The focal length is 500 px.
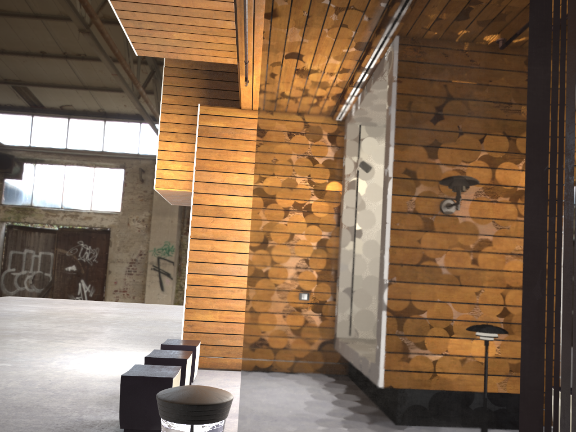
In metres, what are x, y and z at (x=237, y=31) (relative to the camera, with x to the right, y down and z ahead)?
(-0.42, -1.71, 4.07)

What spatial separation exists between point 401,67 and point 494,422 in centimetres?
101

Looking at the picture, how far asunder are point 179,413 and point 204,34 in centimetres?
336

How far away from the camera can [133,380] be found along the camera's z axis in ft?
10.9

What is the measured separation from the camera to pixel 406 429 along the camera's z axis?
133cm

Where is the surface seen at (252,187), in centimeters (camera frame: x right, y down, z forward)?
(-42, -63, 586)

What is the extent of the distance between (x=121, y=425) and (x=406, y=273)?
2.70 metres

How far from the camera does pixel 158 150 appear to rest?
6.99 m

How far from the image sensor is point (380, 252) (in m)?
1.36

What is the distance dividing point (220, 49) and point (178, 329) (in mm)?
6233

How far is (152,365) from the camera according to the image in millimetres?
3728

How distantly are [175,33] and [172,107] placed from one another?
300 cm

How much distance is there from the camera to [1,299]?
14.2 metres

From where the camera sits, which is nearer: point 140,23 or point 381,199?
point 381,199

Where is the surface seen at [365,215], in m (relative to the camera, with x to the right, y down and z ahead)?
(0.21, -0.07, 1.36)

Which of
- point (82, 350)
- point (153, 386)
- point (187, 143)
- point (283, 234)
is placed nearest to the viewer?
point (283, 234)

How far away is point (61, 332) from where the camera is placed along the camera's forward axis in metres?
8.13

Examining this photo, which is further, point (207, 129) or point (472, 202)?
point (207, 129)

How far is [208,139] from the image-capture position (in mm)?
5857

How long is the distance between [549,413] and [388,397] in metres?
0.45

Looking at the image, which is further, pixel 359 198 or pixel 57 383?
pixel 57 383

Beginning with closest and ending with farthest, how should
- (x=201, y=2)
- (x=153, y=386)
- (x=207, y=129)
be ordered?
1. (x=153, y=386)
2. (x=201, y=2)
3. (x=207, y=129)

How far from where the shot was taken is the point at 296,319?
1.33 metres
